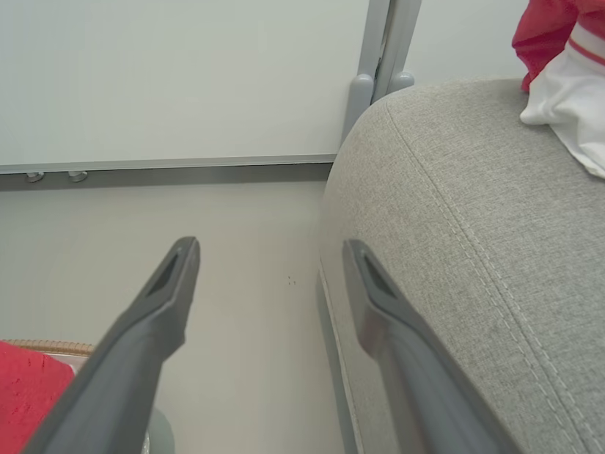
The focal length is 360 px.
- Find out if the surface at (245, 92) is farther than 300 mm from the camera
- yes
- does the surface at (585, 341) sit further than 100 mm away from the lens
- yes
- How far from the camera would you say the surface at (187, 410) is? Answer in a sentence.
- The surface at (187, 410) sits about 433 mm away.
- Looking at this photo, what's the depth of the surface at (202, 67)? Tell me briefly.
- Maybe 577 mm.
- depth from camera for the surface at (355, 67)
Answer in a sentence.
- Its depth is about 613 mm.
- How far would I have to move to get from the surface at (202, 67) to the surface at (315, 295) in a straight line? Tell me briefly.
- Best guess: 412 mm.
